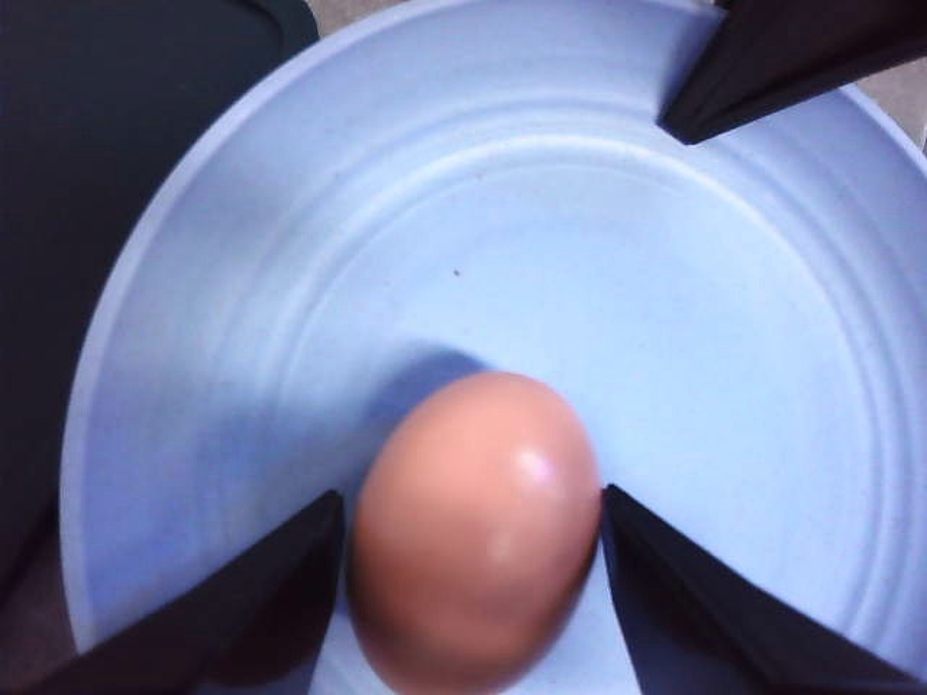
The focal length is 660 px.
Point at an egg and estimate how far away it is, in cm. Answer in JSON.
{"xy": [474, 529], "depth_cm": 10.5}
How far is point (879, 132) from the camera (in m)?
0.151
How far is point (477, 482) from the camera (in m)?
0.108
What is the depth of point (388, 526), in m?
0.110
